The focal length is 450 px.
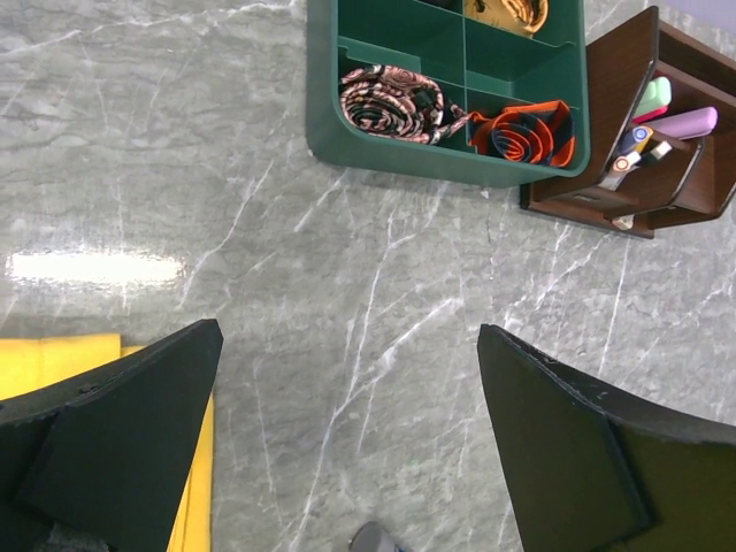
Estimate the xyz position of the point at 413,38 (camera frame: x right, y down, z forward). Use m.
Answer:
(0.040, -0.207, 0.385)

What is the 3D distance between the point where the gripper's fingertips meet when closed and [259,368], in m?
0.207

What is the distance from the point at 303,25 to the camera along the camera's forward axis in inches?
14.59

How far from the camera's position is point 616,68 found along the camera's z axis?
37.1cm

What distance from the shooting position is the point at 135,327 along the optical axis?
0.996 feet

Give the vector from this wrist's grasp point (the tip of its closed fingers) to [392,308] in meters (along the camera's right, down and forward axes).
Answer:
(0.028, 0.008, 0.238)

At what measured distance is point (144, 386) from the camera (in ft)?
0.327

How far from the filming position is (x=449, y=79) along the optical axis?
372 mm

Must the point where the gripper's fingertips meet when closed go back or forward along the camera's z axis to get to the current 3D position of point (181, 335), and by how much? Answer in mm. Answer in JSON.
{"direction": "back", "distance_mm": 24}

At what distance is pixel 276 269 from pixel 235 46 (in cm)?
17.5

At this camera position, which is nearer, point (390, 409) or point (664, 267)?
point (390, 409)

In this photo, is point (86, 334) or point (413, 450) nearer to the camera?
point (86, 334)

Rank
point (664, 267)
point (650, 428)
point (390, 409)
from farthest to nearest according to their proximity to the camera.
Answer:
point (664, 267) → point (390, 409) → point (650, 428)

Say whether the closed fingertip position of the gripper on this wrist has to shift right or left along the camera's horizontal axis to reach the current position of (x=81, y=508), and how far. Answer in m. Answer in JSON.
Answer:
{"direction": "left", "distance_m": 0.044}

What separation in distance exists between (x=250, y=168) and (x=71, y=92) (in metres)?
0.124

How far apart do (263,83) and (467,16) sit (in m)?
0.183

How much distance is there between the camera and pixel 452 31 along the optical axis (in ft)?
1.202

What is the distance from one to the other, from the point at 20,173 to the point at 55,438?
286 millimetres

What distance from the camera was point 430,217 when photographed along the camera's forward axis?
410mm

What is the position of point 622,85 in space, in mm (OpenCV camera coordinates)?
(209, -158, 364)

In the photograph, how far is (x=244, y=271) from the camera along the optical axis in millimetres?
337

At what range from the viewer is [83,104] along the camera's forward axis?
0.982 ft

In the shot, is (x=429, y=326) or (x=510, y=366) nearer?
(x=510, y=366)

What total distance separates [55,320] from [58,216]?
6.7cm

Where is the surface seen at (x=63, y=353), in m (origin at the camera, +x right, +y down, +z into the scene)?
(-0.172, 0.042, 0.253)

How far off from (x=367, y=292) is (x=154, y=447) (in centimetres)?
28.0

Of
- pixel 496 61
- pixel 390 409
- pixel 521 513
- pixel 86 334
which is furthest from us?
pixel 496 61
